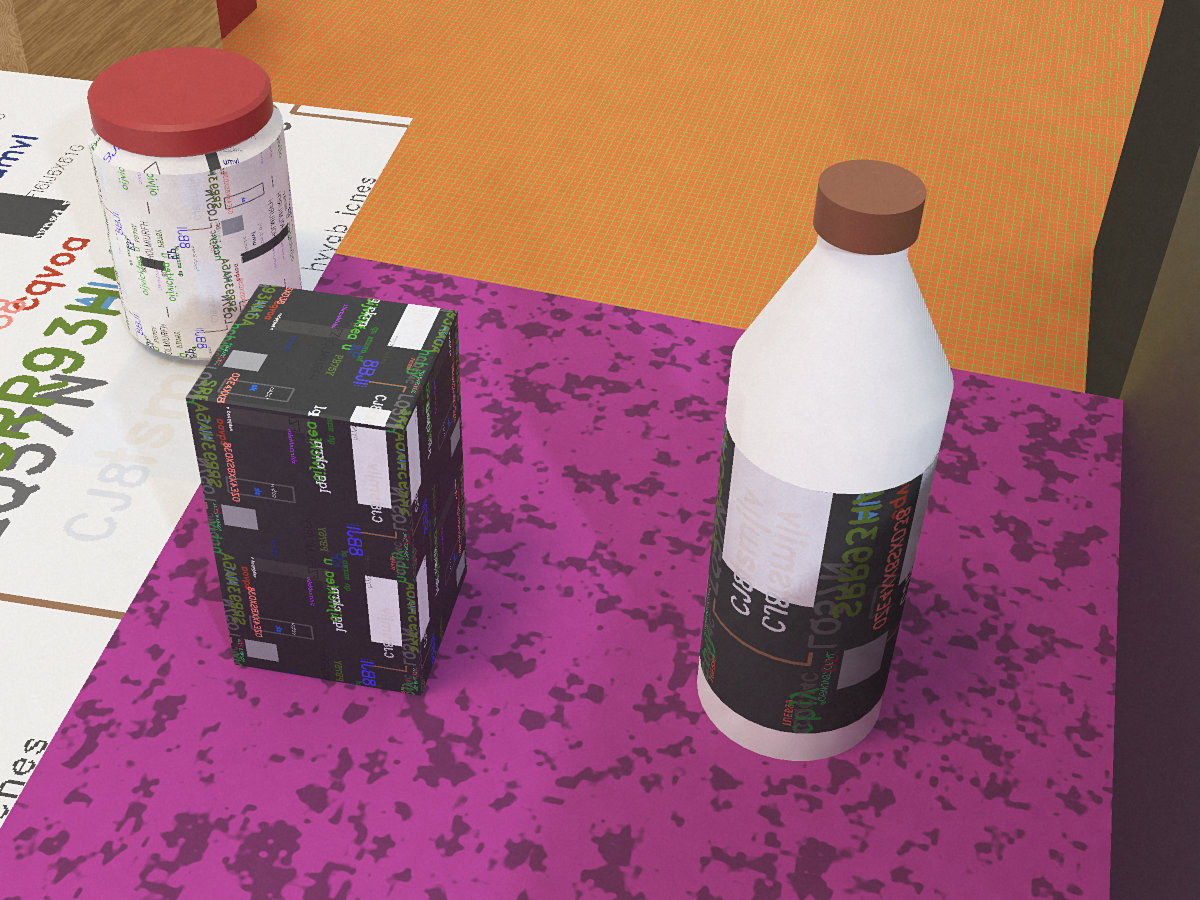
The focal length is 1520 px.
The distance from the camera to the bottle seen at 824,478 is 45.0cm.
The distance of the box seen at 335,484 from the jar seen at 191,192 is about 20.8cm.
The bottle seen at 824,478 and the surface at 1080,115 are 216.1cm apart.
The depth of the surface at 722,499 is 49.0cm.
